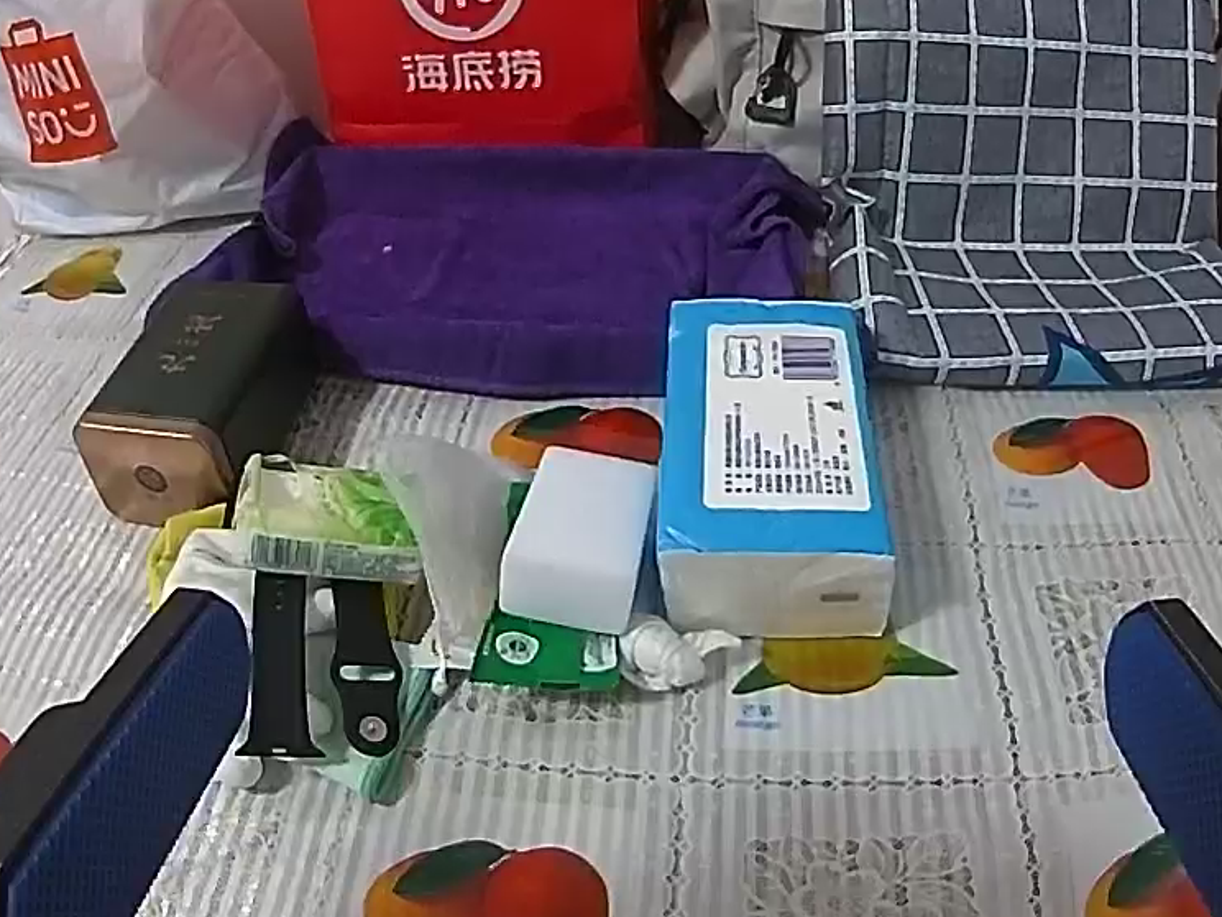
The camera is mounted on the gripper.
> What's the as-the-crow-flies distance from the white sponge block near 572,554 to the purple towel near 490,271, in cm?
Around 27.5 cm
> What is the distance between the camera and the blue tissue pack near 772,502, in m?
Around 0.380 m
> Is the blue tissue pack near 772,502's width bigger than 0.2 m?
No
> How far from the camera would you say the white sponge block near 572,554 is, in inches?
Around 14.7 in
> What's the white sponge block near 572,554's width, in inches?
Around 2.0 in
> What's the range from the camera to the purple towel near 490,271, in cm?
Around 61.2 cm
